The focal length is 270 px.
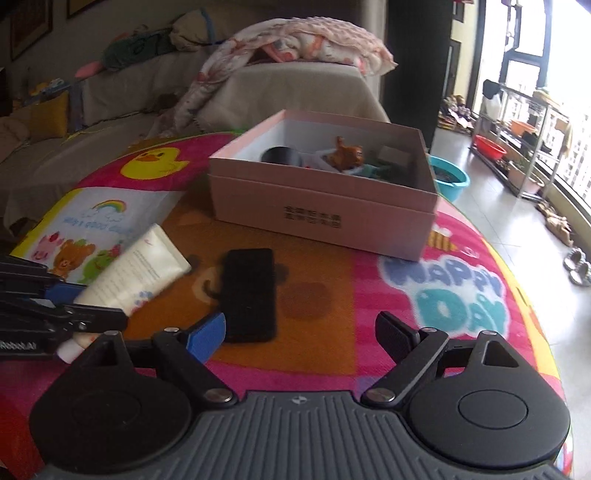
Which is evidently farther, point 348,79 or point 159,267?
point 348,79

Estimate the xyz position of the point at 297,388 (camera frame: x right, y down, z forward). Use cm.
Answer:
(-0.1, 8.3, 14.9)

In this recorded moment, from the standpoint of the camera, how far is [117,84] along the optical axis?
936 millimetres

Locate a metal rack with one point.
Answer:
(525, 148)

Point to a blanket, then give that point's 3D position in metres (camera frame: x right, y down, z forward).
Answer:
[296, 48], at (-0.007, -0.388, 0.429)

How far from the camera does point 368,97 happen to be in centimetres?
42.1

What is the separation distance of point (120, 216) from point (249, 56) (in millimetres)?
404

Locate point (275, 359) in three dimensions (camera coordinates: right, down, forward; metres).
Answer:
(-0.015, 0.070, 0.164)

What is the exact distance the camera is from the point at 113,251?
23.4 cm

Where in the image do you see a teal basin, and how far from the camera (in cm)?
(449,185), 118.8 cm

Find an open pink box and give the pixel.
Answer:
(325, 218)

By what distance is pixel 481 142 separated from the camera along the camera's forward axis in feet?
6.756

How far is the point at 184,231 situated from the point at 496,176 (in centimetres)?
240.5

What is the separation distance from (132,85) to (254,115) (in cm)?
98.7

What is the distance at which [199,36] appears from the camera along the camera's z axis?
809mm

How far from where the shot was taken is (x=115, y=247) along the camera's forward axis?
0.783 feet

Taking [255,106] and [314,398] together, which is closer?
[314,398]

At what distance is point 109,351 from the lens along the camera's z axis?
6.8cm

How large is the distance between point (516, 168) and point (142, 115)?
2.386 meters

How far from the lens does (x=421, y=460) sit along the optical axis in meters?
0.036

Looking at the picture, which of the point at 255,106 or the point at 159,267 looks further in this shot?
the point at 255,106

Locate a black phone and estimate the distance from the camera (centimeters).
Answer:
[249,294], 19.5 centimeters

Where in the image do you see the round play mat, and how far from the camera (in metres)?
(462, 295), 0.202 metres
